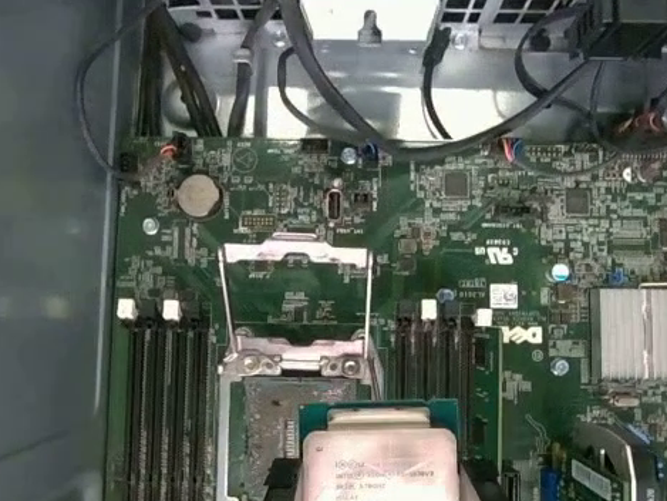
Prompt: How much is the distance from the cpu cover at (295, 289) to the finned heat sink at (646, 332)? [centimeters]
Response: Just about 16 cm.

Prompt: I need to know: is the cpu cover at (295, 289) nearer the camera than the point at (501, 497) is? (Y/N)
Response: N

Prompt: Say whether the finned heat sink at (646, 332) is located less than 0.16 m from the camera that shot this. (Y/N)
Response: N

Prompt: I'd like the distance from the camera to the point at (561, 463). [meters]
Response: About 0.24 m.

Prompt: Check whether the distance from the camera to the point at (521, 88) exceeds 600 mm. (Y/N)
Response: N

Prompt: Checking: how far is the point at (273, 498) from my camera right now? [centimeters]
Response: The camera is 13 cm from the point at (273, 498).

